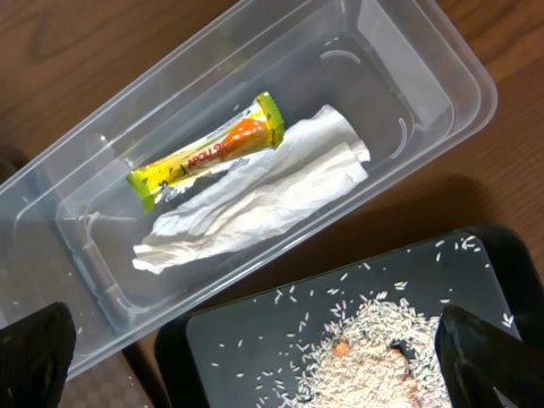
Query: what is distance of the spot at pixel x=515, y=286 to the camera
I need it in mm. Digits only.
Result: 272
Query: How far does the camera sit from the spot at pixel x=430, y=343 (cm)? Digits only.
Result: 28.3
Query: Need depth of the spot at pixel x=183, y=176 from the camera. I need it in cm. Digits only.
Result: 29.1
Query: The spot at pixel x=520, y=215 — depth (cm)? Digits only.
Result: 28.1
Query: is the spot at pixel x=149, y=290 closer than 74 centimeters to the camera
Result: Yes
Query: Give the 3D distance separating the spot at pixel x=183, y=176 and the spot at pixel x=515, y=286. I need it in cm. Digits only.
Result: 25.9
